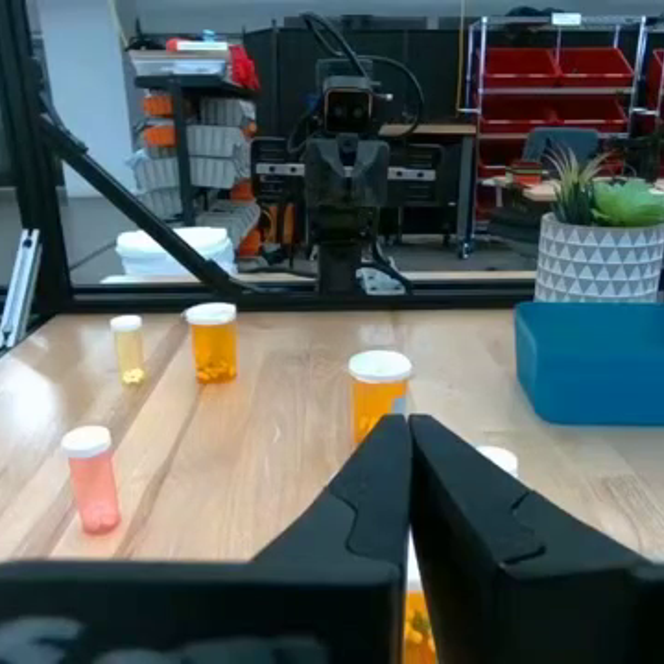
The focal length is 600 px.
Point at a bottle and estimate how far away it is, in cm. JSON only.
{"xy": [87, 443], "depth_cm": 34.0}
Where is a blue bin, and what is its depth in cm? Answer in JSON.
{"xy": [635, 366], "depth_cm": 45.0}
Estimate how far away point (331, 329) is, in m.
0.69
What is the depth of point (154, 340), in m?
0.67
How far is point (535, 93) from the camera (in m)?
3.67
